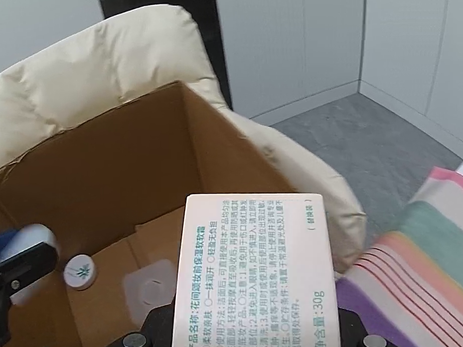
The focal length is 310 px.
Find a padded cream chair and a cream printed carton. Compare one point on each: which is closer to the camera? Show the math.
Padded cream chair: at (89, 73), depth ≈ 46.3 cm
Cream printed carton: at (257, 279), depth ≈ 7.8 cm
Compare the depths: 7.8 < 46.3
Closer: cream printed carton
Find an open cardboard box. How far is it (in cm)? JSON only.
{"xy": [89, 178], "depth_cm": 36.9}
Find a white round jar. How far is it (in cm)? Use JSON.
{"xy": [81, 272], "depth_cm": 41.0}
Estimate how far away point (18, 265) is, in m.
0.125
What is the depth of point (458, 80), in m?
0.955
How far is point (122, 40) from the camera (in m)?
0.470
